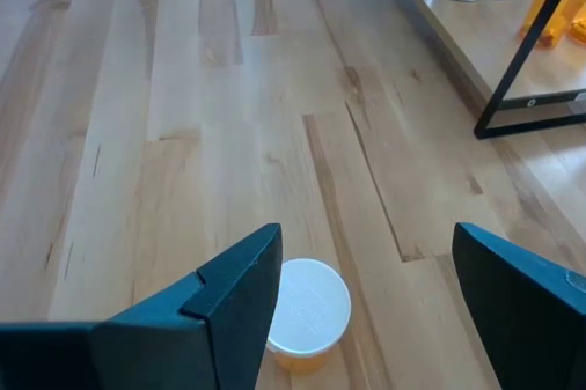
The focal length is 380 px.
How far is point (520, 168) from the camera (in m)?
0.325
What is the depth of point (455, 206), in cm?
29.4
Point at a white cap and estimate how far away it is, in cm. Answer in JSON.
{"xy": [314, 302], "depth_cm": 17.3}
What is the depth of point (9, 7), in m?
0.396
